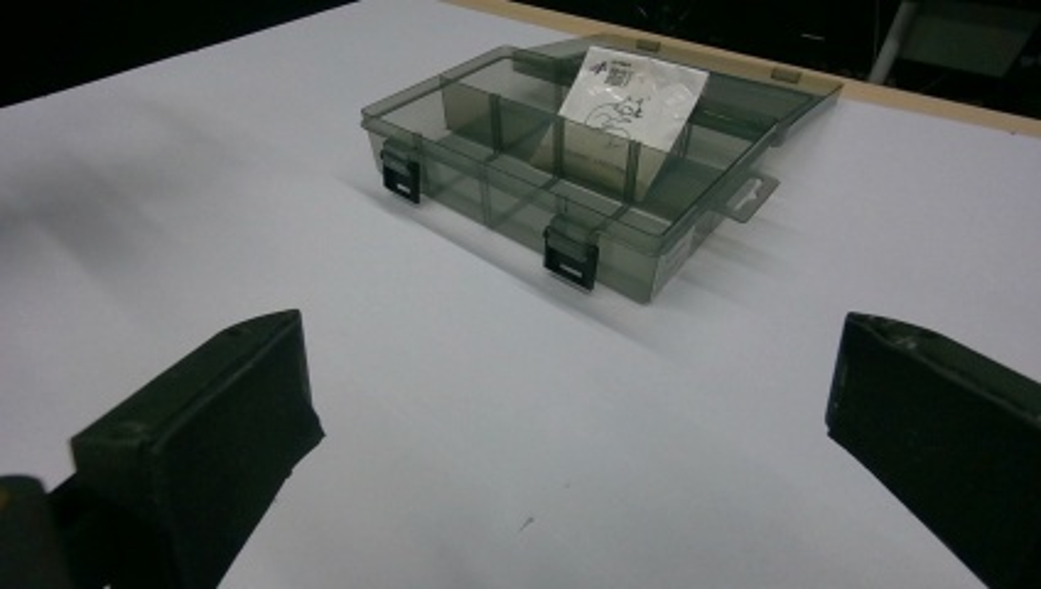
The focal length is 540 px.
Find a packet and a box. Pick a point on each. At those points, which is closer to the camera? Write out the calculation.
Packet: at (629, 101), depth: about 31.6 cm
Box: at (460, 128), depth: about 35.5 cm
Comparison: 31.6 < 35.5
Closer: packet
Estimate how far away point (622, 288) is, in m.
0.246
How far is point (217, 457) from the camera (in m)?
0.064
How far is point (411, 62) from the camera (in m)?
0.465
